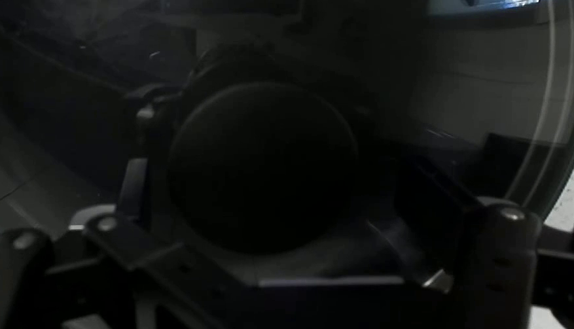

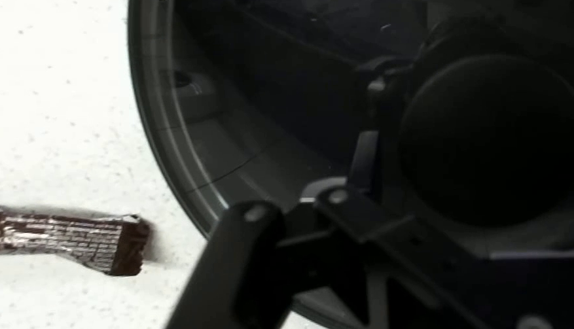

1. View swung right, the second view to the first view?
yes
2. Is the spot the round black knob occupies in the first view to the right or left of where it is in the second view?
left
